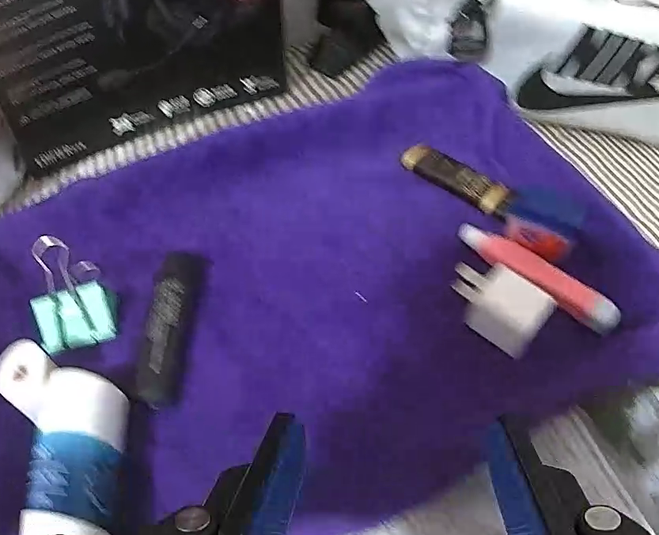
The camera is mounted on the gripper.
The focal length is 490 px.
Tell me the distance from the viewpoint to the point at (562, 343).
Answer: 20.6 centimetres.
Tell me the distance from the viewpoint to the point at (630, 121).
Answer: 29.5 centimetres.
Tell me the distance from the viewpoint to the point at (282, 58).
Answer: 33.6 centimetres.
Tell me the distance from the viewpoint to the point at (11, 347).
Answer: 20.6 centimetres.
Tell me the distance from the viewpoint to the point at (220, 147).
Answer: 26.7 centimetres.
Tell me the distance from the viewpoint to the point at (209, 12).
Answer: 28.5 centimetres.
